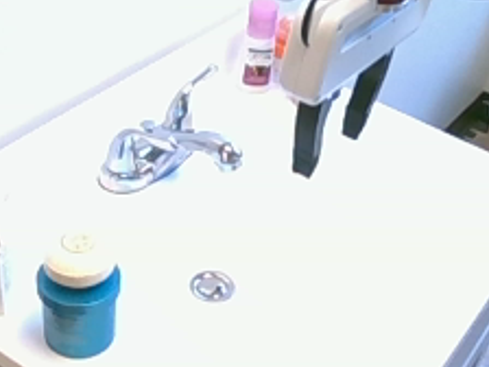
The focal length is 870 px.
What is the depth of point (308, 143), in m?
0.743
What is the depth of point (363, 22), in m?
0.677
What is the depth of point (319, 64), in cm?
64.3
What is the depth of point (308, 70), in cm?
64.9
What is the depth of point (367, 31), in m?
0.687
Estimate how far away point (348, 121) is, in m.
0.823
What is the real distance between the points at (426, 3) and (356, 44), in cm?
12.8
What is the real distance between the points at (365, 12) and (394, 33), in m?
0.084
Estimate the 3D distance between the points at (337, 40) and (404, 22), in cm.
13.3
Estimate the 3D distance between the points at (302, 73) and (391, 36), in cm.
12.7
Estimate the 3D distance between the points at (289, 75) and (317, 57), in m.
0.030
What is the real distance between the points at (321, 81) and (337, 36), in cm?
3.7
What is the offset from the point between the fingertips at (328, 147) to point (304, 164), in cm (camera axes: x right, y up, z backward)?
-2.4, -2.0, 3.7
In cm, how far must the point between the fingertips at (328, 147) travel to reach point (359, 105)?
5.0
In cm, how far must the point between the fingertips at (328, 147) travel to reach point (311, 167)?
5.0
